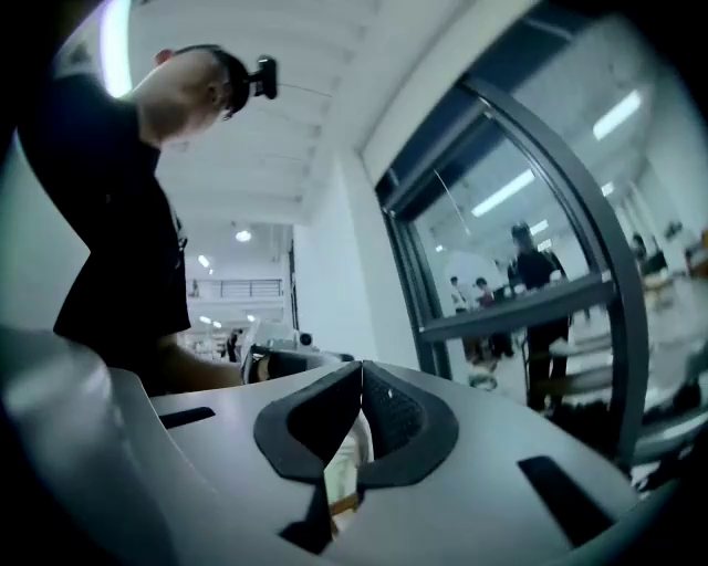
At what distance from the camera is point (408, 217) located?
1.059m

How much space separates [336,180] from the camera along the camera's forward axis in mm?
1157

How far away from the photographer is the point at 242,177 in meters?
1.516

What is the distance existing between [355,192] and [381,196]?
19.6 centimetres

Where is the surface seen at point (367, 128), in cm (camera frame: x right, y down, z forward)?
(6.5, -120.7, 106.6)

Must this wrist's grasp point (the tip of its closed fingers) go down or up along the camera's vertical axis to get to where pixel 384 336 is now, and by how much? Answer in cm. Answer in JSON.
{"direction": "down", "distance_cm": 22.7}

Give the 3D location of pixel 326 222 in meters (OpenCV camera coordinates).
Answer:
(-0.274, -0.477, 1.345)

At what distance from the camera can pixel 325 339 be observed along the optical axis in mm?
1424

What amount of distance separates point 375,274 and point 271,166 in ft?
5.666

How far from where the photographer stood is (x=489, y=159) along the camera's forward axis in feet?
2.046

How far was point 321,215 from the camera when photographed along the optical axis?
1.492 m

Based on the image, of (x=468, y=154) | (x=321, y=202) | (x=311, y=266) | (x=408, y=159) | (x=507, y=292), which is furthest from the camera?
(x=311, y=266)

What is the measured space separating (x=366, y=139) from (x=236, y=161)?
4.525ft

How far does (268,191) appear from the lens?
5.947 feet

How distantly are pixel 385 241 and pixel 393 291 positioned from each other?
31.6 cm

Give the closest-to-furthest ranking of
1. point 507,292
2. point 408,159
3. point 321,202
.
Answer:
point 507,292
point 408,159
point 321,202

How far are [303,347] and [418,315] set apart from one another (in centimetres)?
78.1

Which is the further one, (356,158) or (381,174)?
(356,158)

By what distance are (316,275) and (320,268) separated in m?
0.141

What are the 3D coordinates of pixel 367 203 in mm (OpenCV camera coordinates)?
(55, -509, 1065)

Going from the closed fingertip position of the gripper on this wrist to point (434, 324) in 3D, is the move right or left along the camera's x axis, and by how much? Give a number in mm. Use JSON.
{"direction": "right", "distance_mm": 385}

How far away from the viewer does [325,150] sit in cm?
133.0

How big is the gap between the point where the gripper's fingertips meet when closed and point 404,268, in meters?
0.904

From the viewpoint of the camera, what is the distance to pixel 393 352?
77.9cm

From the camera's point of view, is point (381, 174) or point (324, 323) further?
point (324, 323)

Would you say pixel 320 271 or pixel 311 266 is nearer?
pixel 320 271

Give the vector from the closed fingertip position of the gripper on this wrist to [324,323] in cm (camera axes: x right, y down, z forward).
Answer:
(-30.3, 33.8, 133.5)
